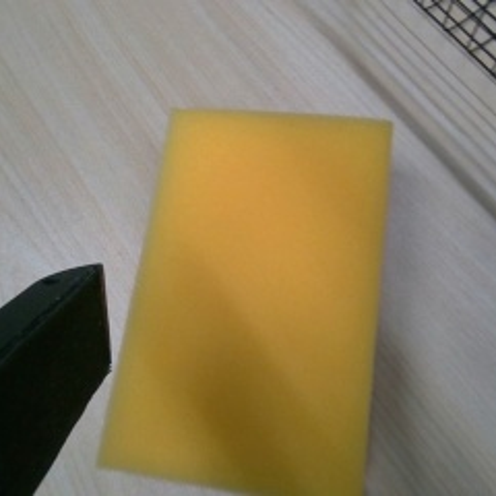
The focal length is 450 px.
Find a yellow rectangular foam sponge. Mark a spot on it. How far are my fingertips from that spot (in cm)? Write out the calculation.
Where the fingertips would meet: at (305, 282), depth ≈ 11.2 cm
Yellow rectangular foam sponge: at (238, 404), depth ≈ 11.8 cm
Forward = object depth − fingertip depth = 11.8 − 11.2 = 0.6 cm
Right of the fingertips ≈ -1.7 cm
Down from the fingertips ≈ 3.2 cm
Total distance = √(forward² + right² + down²) = √(0.6² + (-1.7)² + 3.2²) = 3.7 cm
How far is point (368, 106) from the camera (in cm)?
17.1
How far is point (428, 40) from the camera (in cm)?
17.6
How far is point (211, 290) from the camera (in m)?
0.13
